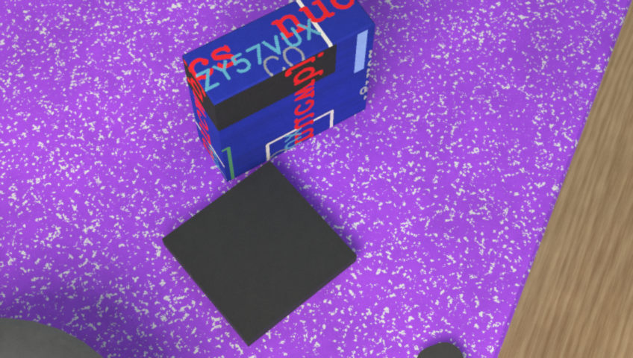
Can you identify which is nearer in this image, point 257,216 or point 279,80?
point 279,80

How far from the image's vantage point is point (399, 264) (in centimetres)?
44.5

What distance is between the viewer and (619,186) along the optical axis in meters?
1.149

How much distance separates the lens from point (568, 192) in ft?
3.753

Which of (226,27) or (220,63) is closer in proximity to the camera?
(220,63)

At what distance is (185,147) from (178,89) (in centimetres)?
3.4

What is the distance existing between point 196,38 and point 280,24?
9.9cm

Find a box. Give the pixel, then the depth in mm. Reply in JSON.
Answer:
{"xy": [279, 80], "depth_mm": 409}

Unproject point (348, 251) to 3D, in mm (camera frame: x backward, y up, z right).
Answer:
(-440, -34, 15)

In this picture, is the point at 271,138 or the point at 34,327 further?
the point at 271,138

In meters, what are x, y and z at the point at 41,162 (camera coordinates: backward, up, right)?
(-0.466, 0.008, -0.135)

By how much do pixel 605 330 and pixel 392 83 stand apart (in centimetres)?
68.4

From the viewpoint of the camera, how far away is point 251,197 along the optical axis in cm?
45.1

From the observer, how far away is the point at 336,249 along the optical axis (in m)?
0.440

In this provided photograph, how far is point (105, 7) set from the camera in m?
0.507

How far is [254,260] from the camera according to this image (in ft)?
1.434

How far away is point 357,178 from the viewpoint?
46.5 cm

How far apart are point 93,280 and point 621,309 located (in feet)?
2.590
